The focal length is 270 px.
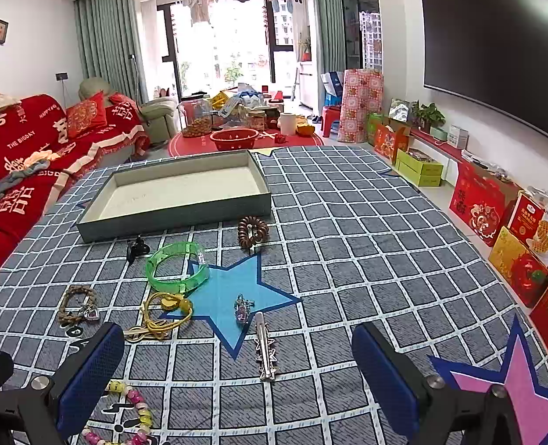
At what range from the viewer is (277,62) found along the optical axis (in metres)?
4.332

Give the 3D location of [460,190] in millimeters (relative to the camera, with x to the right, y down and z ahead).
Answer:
(1225, -240, 1450)

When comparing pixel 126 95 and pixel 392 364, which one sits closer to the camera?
pixel 392 364

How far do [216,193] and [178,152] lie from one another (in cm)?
73.5

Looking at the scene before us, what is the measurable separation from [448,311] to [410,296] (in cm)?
5.0

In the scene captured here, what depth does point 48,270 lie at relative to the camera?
285 mm

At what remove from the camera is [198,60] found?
404.7 cm

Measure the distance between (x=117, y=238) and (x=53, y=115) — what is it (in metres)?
2.271

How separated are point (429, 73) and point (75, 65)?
12.724 feet

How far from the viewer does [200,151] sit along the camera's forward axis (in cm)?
106.6

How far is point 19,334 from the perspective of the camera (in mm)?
187

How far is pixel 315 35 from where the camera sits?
291.4 centimetres

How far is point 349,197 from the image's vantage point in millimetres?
443

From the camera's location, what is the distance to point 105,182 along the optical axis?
17.73 inches

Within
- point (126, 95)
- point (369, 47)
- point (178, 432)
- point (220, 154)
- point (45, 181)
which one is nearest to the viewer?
point (178, 432)

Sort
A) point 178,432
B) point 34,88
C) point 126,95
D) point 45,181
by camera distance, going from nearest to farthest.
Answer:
point 178,432 < point 45,181 < point 34,88 < point 126,95

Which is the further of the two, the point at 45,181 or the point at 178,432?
the point at 45,181

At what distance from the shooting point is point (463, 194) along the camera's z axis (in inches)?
56.00

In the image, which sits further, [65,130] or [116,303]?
[65,130]

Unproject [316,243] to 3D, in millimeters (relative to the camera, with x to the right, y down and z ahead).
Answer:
(54, 26, 336)

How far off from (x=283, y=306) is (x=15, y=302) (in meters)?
0.359

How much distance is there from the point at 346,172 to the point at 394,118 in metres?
2.440

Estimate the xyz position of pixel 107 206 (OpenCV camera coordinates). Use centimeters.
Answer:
(-30.4, -3.6, 43.1)
